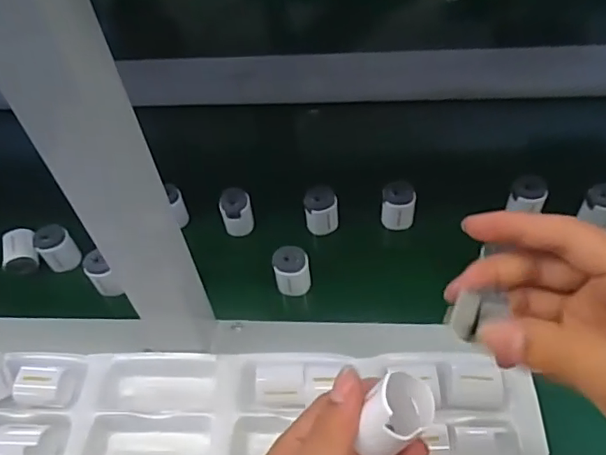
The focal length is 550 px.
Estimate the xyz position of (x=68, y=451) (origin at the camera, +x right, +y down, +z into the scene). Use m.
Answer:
(-0.171, 0.163, 0.400)

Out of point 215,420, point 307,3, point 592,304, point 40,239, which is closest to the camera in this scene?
point 592,304

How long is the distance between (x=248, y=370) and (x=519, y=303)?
0.216 meters

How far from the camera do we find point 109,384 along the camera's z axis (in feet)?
1.415

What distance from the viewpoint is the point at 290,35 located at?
100.8 cm

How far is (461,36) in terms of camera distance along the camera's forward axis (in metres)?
1.027

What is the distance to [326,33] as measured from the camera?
100.7 centimetres

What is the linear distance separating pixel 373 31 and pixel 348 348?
69.5cm

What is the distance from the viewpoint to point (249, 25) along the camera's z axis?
99.9 cm

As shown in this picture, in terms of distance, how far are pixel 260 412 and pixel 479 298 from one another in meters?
0.217

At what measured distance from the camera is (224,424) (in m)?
0.401

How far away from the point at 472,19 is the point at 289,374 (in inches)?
33.24

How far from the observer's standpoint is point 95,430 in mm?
409

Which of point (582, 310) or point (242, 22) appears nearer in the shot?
point (582, 310)

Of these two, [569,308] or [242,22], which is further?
[242,22]

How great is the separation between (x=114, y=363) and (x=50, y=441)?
0.228ft

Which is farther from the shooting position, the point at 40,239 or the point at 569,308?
the point at 40,239

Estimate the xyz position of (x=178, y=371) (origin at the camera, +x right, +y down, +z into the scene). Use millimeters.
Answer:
(-99, 114, 436)

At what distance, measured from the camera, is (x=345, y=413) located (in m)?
0.262

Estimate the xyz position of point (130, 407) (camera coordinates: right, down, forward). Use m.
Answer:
(-0.136, 0.142, 0.436)

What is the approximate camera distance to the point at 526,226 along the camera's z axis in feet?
0.855

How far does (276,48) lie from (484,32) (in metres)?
0.410

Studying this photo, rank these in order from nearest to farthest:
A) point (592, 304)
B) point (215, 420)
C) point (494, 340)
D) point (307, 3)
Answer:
1. point (494, 340)
2. point (592, 304)
3. point (215, 420)
4. point (307, 3)
